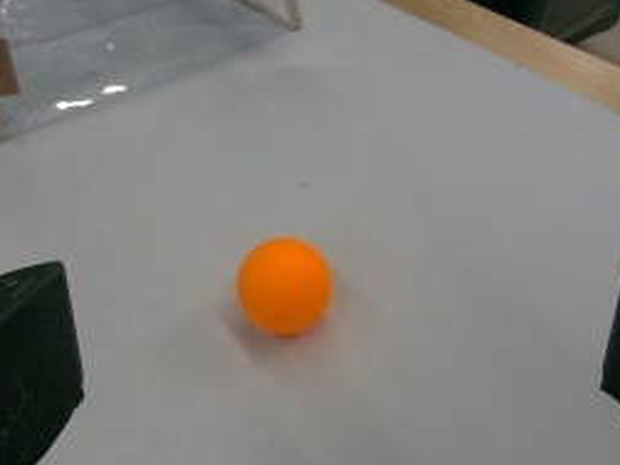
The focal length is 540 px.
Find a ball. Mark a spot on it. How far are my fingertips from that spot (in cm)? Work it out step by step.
Where the fingertips would meet: pixel (345, 320), depth ≈ 11.2 cm
Ball: pixel (282, 288), depth ≈ 21.0 cm
Ahead = object depth - fingertip depth = 21.0 - 11.2 = 9.8 cm
Right of the fingertips ≈ -1.7 cm
Down from the fingertips ≈ -0.7 cm
Total distance = √(ahead² + right² + down²) = √(9.8² + (-1.7)² + (-0.7)²) = 10.0 cm
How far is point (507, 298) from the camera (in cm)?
24.6
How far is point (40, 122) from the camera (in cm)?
34.0
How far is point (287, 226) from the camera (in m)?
0.278
